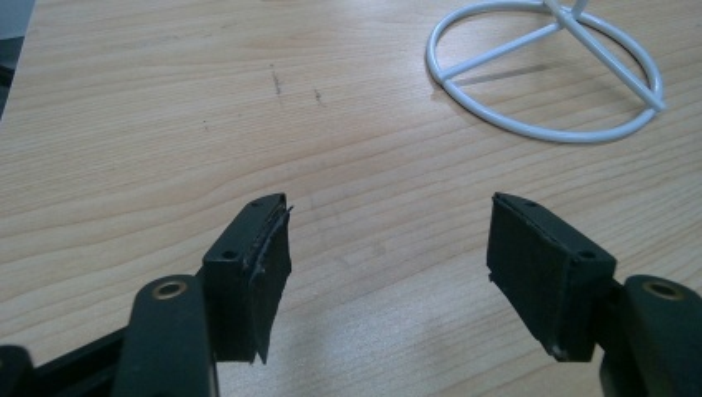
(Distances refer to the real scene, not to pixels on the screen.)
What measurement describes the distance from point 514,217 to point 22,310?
177 mm

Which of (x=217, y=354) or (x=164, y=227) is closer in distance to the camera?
(x=217, y=354)

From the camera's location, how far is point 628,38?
229 mm

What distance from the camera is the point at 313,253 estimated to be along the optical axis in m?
0.150

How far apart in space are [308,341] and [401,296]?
0.039 meters

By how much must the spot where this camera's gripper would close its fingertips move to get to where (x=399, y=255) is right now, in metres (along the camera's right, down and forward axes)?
(0.011, 0.016, 0.036)

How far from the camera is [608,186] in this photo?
16.9 centimetres

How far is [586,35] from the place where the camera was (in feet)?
0.633

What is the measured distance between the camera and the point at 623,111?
197mm

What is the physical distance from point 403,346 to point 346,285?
0.031 meters

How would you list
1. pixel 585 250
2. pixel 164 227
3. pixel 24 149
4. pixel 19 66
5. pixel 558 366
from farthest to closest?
pixel 19 66 → pixel 24 149 → pixel 164 227 → pixel 558 366 → pixel 585 250

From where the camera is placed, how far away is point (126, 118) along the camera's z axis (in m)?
0.195

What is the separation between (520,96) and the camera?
204 millimetres

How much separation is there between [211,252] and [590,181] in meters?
0.175

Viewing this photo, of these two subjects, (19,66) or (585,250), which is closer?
(585,250)

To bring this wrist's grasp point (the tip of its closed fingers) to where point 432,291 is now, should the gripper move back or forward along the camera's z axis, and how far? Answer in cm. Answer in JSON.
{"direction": "forward", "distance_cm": 2.7}

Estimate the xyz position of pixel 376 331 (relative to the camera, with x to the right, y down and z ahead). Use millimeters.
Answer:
(9, 49, 132)

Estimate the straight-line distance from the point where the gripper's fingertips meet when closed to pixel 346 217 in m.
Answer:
0.048

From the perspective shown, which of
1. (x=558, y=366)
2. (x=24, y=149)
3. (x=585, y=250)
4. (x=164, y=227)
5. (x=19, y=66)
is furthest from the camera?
(x=19, y=66)

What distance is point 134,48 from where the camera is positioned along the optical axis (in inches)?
9.10

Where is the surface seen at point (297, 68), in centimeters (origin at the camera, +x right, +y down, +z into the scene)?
(-3.3, -8.0, 21.9)

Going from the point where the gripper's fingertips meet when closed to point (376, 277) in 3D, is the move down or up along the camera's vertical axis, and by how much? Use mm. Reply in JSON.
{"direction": "down", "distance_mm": 24}

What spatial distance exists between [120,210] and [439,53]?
0.199m

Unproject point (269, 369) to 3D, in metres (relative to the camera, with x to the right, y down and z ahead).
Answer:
(-0.029, 0.060, 0.125)

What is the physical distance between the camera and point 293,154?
18.0 centimetres

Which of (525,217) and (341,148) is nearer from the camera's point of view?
(525,217)

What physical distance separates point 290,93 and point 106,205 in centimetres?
10.9
